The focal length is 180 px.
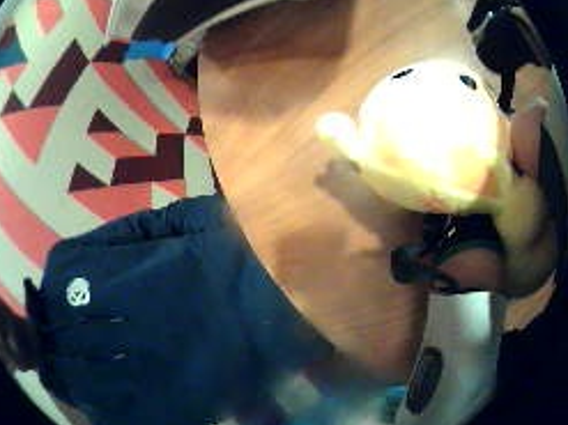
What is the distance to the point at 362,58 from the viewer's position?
0.258ft

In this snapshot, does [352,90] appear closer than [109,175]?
Yes

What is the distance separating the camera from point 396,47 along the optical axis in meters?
0.065

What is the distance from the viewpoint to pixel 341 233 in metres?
0.114

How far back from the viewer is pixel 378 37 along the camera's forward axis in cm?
6.8

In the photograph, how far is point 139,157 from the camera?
1.092 m

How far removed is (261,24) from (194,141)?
74.64 inches

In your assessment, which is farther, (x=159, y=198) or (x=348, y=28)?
(x=159, y=198)

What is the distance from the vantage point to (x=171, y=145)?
1389 millimetres

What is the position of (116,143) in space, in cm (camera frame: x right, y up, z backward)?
(-129.4, 48.1, -94.4)

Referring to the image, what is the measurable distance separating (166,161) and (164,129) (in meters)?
0.400

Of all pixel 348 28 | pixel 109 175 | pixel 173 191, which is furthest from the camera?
pixel 173 191

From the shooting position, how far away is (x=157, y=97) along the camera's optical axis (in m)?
1.374

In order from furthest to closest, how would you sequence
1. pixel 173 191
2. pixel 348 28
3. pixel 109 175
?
1. pixel 173 191
2. pixel 109 175
3. pixel 348 28

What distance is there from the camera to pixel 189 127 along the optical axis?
5.458 ft

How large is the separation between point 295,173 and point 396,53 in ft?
0.337

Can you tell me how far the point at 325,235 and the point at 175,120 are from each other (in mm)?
2073

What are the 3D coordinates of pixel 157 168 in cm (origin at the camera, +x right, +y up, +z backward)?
(-102.3, 32.5, -120.3)

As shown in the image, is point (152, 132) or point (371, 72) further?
point (152, 132)

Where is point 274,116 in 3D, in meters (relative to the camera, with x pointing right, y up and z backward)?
(-0.006, 0.073, -0.122)

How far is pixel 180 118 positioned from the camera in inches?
62.31

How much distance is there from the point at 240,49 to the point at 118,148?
59.27 inches

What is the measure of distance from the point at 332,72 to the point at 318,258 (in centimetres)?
12.8
